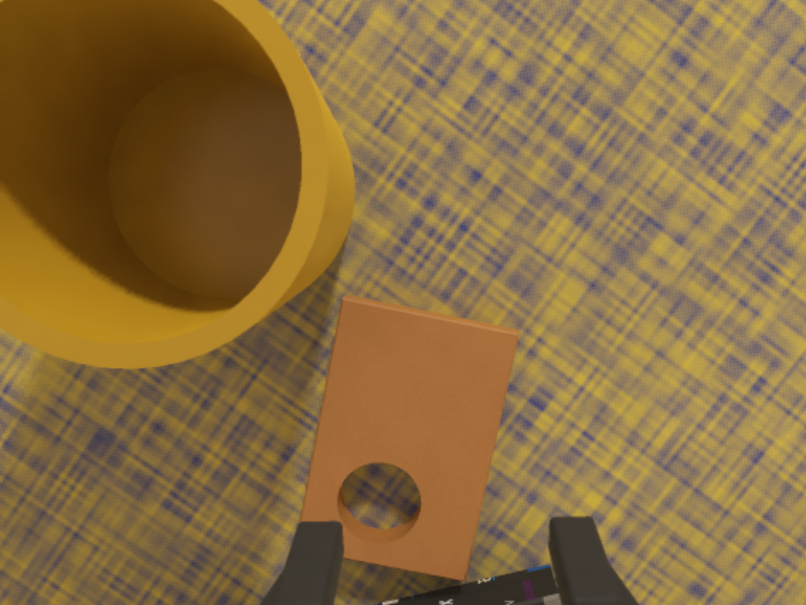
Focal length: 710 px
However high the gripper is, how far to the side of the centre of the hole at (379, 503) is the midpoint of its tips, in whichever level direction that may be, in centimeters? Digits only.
2.3

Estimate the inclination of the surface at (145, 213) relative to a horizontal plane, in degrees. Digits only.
0

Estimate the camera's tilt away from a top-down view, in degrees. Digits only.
6

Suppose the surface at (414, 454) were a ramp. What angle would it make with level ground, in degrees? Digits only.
0

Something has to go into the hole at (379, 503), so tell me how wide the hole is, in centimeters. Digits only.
2.2

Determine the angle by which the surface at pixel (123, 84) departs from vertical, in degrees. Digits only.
4

